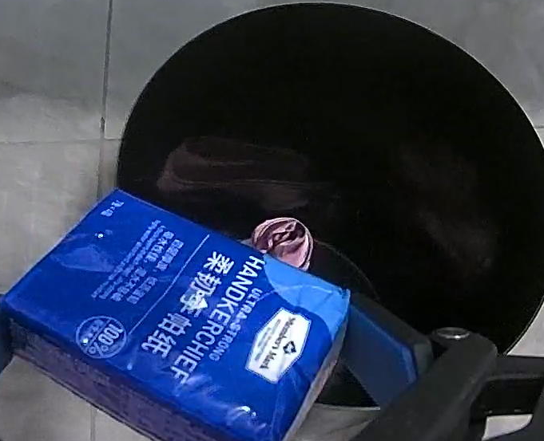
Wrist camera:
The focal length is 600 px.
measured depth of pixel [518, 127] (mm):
298
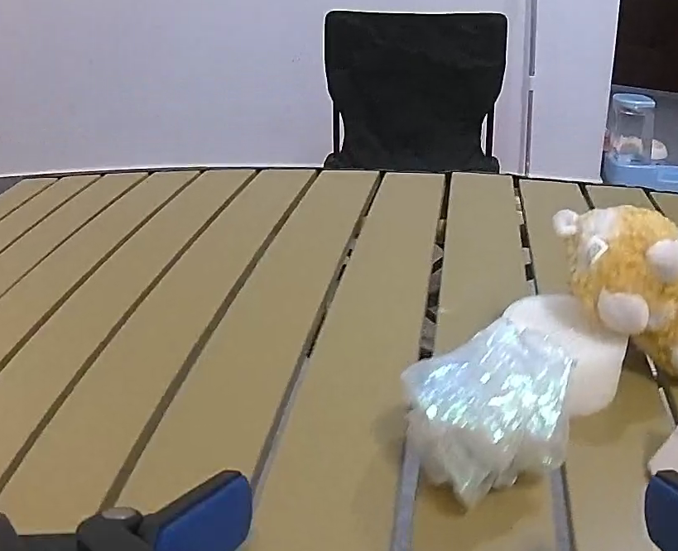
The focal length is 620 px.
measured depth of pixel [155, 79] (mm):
1797
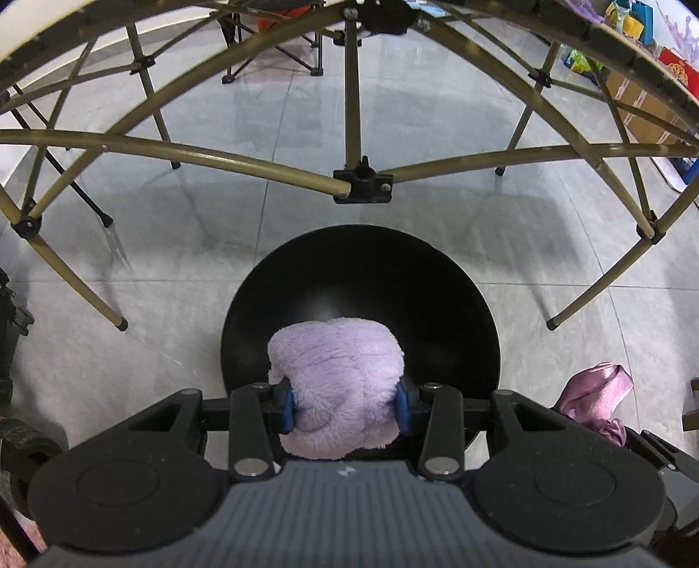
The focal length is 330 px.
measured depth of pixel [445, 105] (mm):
891
